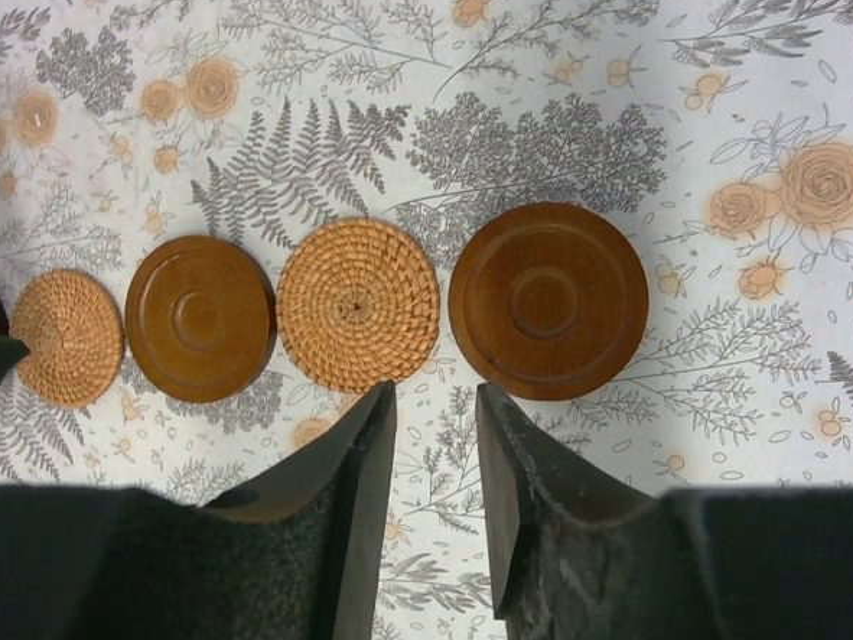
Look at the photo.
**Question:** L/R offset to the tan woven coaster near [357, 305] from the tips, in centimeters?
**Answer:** 4.9 cm to the left

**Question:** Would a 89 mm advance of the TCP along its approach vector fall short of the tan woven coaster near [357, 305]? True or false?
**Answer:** true

